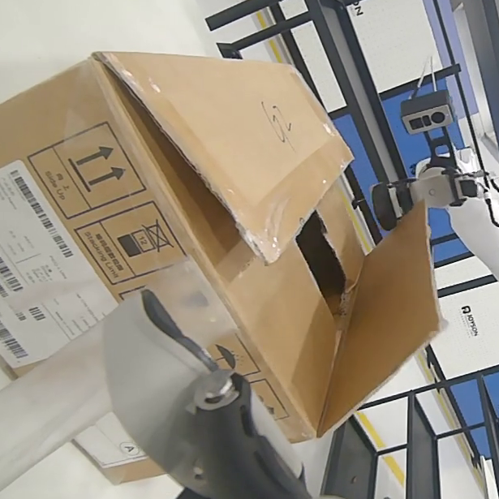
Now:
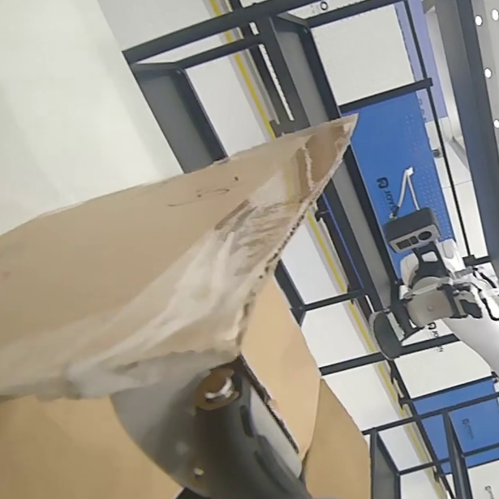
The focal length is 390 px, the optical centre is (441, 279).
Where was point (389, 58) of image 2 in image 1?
[419, 48]
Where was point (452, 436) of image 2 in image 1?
[485, 402]
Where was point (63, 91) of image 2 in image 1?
[160, 30]
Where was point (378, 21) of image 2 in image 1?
[410, 15]
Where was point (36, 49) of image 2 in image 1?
out of view
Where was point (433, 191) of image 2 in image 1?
hidden
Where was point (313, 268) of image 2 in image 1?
hidden
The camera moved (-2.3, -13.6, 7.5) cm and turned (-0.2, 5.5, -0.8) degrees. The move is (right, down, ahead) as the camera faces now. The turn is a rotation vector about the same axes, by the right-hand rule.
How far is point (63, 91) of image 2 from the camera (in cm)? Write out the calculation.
Same point in image 1: (160, 30)
Lens distortion: too large to triangulate
Depth ≈ 34.9 cm
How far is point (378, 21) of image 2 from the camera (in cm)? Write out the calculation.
Same point in image 1: (410, 15)
Lens distortion: too large to triangulate
Depth ≈ 252.9 cm
